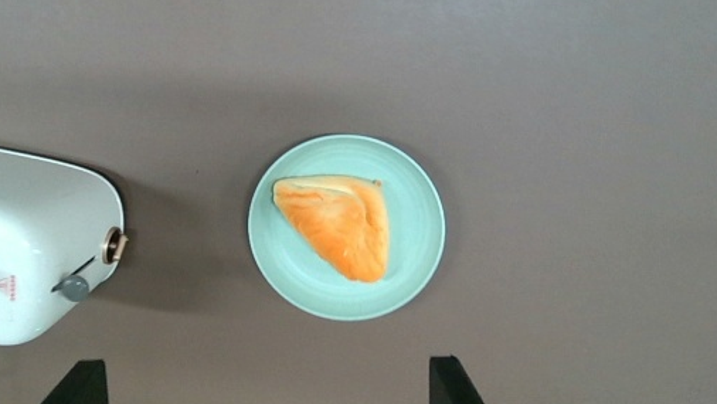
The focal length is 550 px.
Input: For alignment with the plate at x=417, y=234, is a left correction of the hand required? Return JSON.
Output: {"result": false}
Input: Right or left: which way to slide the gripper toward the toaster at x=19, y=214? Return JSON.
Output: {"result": "left"}
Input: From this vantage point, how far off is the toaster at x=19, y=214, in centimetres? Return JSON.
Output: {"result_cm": 46.1}
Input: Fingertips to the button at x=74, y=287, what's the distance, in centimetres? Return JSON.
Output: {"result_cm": 37.2}
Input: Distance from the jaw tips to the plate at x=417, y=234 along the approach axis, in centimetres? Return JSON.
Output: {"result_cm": 40.2}
